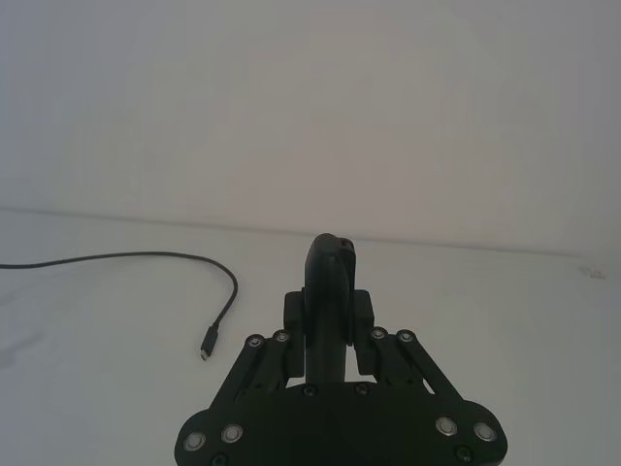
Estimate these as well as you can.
How much further from the camera does the surface at (570, 174) appear to be than the surface at (560, 371)? [inches] Roughly is fine. Number only. 6
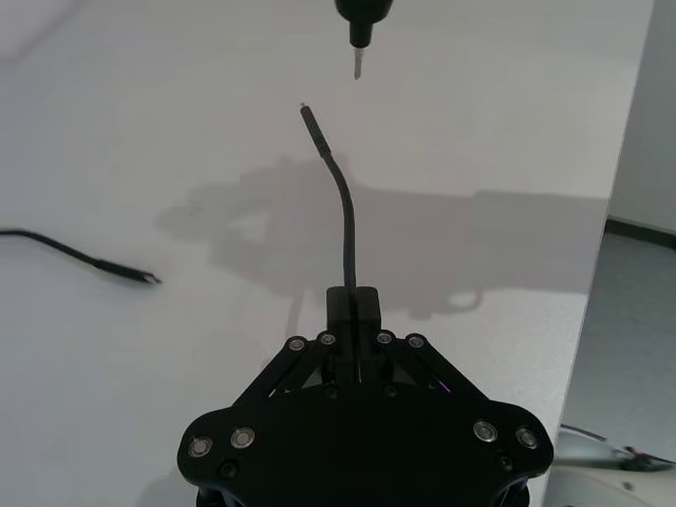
How much further from the camera does the surface at (445, 179) appear to be than the surface at (102, 398)? [inches] Roughly is fine. Number only. 3
